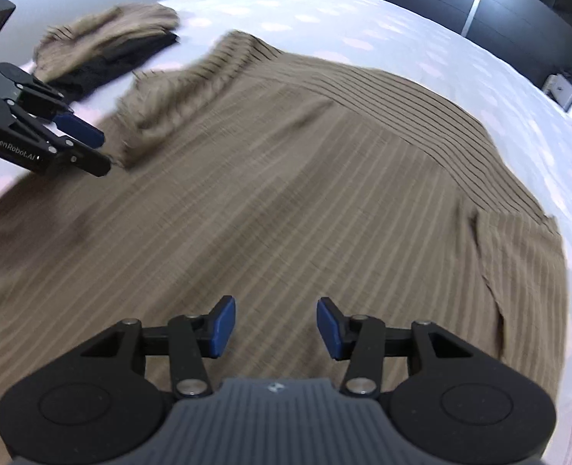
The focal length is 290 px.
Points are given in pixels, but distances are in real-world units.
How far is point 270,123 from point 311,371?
199 mm

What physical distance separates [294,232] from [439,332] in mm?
121

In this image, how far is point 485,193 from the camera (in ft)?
0.799

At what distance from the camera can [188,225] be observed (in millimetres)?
177

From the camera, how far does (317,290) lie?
0.546ft

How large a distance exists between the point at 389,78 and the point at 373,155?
0.184m

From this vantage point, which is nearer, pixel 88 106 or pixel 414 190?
pixel 414 190

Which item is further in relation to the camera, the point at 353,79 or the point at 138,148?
the point at 353,79

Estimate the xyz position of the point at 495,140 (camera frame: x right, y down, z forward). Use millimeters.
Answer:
(301, -133, 317)

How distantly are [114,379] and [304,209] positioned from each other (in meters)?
0.162

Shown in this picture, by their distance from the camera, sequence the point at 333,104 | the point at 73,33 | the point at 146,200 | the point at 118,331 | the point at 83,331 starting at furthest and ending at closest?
the point at 73,33 → the point at 333,104 → the point at 146,200 → the point at 83,331 → the point at 118,331

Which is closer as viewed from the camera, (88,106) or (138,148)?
(138,148)

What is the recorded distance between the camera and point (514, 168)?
29.0 cm

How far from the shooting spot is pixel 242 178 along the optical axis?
0.203 m

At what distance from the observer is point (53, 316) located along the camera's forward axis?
0.132 m

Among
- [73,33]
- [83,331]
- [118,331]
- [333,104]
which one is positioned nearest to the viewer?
[118,331]

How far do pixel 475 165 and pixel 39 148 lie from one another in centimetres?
37.6

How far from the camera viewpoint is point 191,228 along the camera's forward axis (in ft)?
0.580

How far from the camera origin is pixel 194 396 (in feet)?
0.170

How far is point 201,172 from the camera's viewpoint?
0.202 metres

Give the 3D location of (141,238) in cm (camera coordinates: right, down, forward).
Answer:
(-9.3, 0.4, 16.8)

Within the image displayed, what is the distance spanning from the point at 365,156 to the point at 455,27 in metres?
2.168

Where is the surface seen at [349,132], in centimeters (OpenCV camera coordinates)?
(5.9, -9.2, 25.0)
